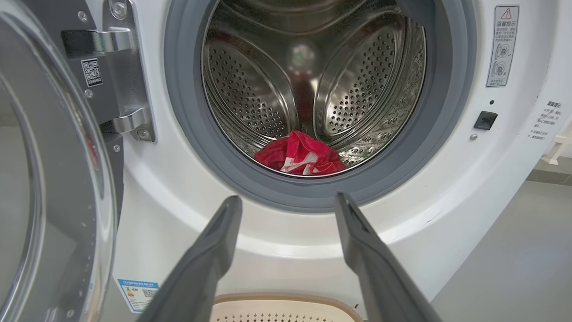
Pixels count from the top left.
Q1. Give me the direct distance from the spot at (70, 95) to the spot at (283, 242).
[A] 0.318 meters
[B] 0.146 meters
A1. A

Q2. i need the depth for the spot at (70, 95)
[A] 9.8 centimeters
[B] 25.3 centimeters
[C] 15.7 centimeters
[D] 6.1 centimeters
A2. A

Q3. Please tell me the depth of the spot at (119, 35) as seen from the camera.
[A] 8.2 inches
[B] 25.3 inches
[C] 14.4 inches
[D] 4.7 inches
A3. A

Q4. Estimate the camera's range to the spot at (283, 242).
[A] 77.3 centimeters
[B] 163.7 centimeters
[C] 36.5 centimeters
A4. C

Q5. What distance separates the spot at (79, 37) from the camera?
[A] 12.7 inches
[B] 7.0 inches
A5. B

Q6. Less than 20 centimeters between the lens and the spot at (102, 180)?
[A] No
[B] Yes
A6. B

